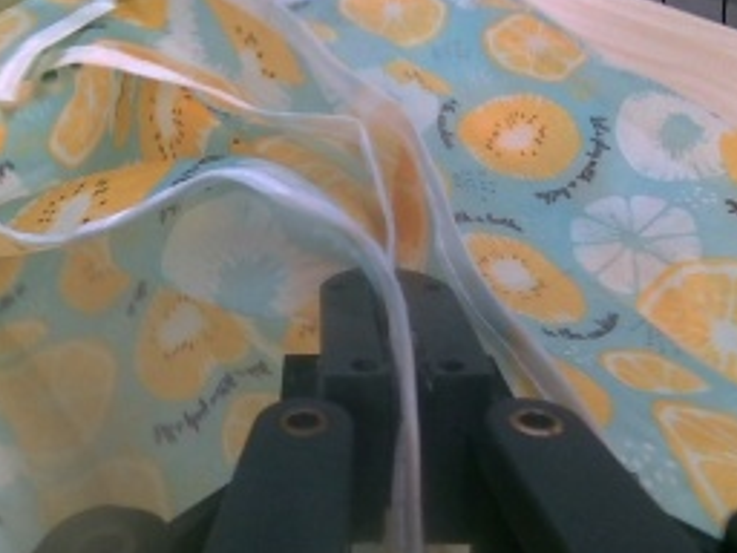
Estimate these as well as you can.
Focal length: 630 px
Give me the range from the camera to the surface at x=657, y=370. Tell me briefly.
It's 20.1 centimeters away.

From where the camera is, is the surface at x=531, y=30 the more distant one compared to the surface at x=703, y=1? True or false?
False.

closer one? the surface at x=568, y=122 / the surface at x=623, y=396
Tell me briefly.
Looks like the surface at x=623, y=396.

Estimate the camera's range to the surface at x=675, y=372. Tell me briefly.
Estimated at 20.1 centimeters.

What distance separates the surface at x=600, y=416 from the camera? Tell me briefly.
It's roughly 18.2 centimeters from the lens.

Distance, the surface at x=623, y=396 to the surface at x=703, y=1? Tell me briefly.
roughly 142.5 centimeters

